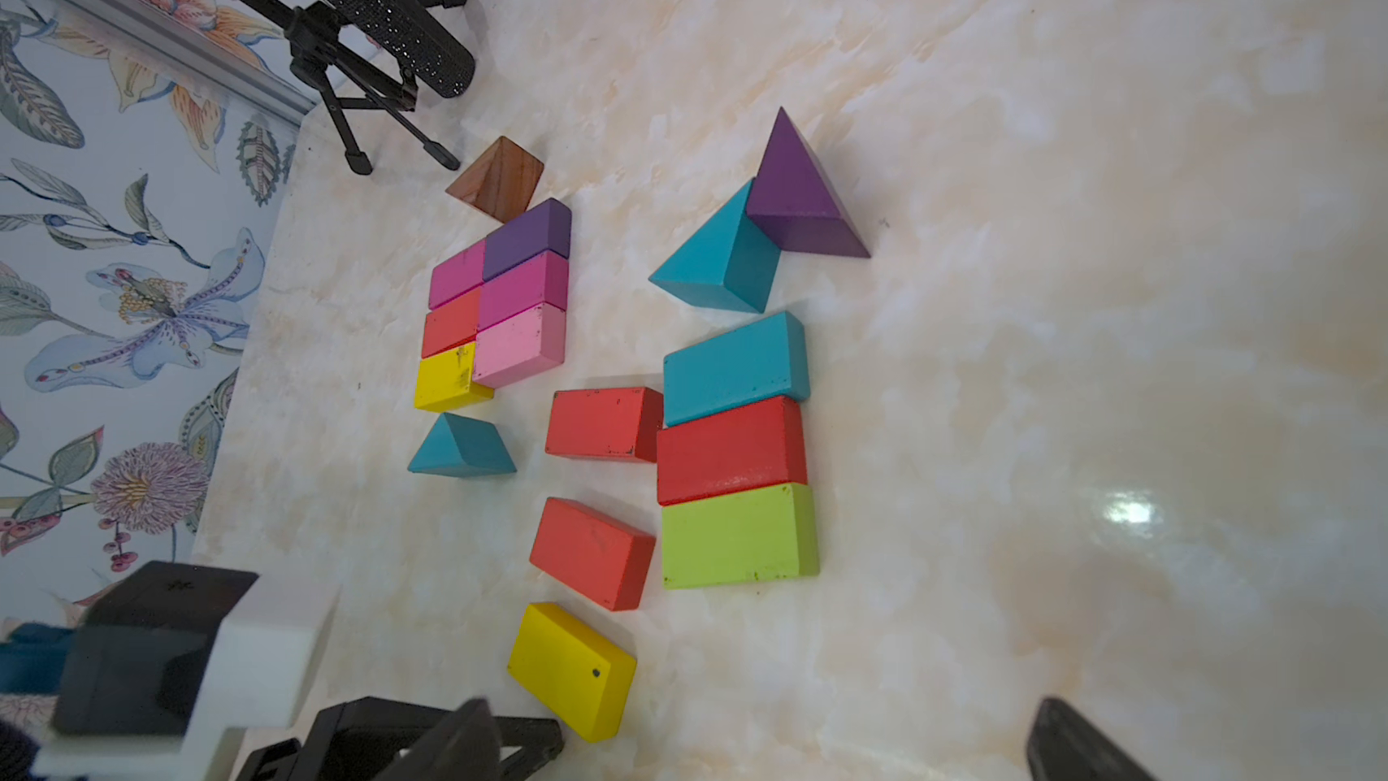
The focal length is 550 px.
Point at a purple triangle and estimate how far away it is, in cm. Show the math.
Location: (792, 201)
Opposite edges: (753, 222), (828, 180)
Apparent size = √((828 - 753)² + (222 - 180)²) = 86 px
Actual size ≈ 3.1 cm
Depth = focal length · actual size / apparent size = 550 · 3.1 / 86 = 19.8 cm
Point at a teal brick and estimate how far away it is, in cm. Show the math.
Location: (743, 367)
Opposite edges: (725, 333), (739, 406)
Apparent size = √((739 - 725)² + (406 - 333)²) = 74 px
Actual size ≈ 2.9 cm
Depth = focal length · actual size / apparent size = 550 · 2.9 / 74 = 21.6 cm
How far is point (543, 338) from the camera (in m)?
0.29
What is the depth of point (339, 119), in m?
0.45
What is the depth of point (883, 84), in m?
0.22
